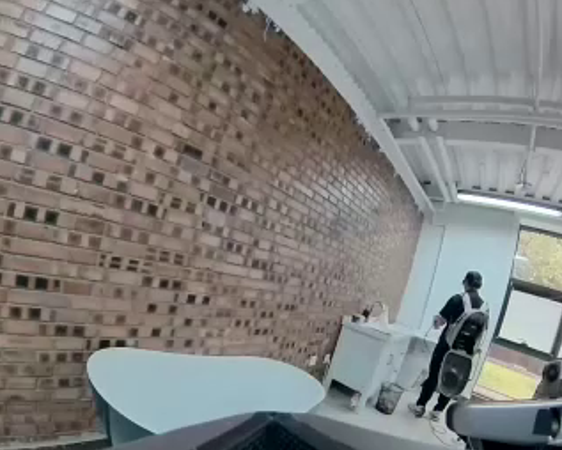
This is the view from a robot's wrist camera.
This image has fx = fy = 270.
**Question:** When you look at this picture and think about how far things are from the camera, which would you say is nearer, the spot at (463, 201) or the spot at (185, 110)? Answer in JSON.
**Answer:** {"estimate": "spot at (185, 110)"}

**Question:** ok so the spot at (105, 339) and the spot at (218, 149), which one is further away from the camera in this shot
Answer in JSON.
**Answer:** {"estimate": "spot at (218, 149)"}

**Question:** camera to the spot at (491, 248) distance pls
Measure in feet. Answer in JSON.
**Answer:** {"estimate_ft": 11.4}

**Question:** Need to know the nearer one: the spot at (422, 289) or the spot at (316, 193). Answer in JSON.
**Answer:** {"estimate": "spot at (316, 193)"}

